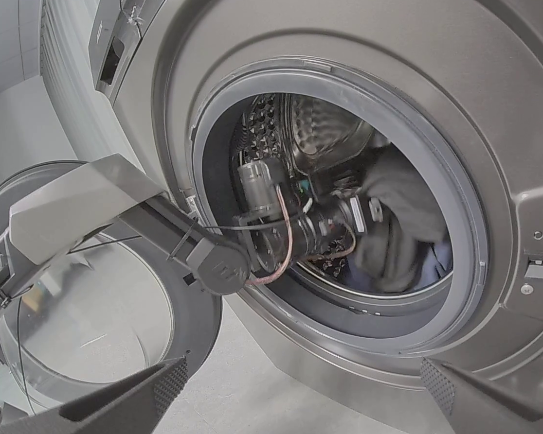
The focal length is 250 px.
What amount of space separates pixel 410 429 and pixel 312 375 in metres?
0.227

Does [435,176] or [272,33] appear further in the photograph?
[272,33]

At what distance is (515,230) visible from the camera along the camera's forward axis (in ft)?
0.344

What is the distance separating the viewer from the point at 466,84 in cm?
9.2

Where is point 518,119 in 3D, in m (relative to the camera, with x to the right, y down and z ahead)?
(0.112, -0.048, 0.081)

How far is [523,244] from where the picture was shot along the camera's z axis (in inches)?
4.08

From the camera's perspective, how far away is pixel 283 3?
0.417 feet

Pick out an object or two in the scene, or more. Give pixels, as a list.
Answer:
- drum (308, 129)

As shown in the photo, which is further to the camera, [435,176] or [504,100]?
[435,176]

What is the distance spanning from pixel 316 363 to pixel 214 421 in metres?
0.398

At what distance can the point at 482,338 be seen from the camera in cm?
15.1

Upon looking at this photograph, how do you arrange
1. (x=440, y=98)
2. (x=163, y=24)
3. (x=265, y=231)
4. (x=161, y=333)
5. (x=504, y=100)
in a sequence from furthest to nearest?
(x=161, y=333), (x=265, y=231), (x=163, y=24), (x=440, y=98), (x=504, y=100)

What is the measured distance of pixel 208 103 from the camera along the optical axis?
0.216 meters

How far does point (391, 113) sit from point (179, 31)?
191 millimetres

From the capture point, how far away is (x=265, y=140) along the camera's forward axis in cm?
31.1

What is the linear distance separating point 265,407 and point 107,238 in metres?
0.542

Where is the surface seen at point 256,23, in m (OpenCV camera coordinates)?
(-0.013, -0.130, 0.147)

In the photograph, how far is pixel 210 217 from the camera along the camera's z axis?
33.7cm
